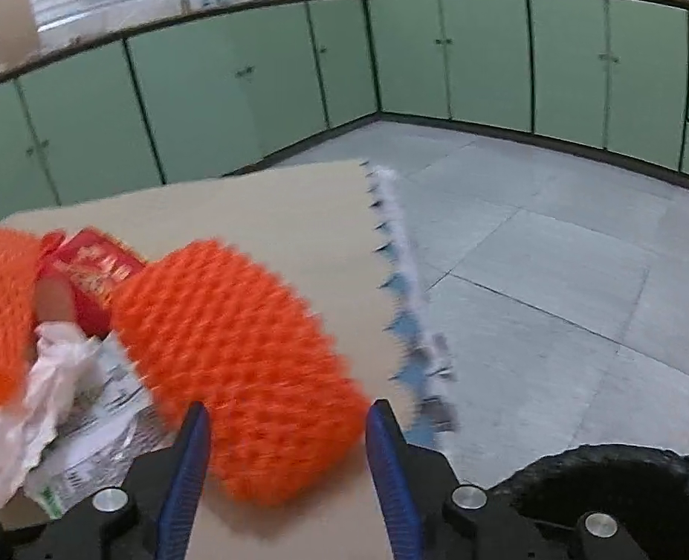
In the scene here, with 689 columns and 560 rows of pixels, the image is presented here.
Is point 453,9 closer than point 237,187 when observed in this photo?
No

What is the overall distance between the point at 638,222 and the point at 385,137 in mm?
1375

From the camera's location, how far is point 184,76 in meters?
1.623

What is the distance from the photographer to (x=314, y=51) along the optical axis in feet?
6.781

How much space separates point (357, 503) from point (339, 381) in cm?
5.2

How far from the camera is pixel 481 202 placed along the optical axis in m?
1.550

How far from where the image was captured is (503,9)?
5.661 ft

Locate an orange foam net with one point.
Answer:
(244,361)

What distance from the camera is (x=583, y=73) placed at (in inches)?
64.54

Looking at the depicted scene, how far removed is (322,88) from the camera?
7.186ft

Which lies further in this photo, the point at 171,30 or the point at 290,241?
the point at 171,30

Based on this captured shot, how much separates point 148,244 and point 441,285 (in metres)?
0.893

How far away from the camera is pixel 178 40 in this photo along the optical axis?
1547mm

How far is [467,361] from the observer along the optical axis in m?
0.934

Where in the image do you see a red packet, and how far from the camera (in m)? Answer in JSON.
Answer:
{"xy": [95, 272], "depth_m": 0.271}

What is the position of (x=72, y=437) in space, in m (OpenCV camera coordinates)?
(-0.136, 0.080, 0.192)

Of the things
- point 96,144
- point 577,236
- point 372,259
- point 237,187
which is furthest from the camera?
point 96,144

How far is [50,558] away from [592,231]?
5.060 feet

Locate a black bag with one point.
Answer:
(660, 525)

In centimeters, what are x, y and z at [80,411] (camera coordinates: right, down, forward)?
(-14.0, 7.1, 20.7)
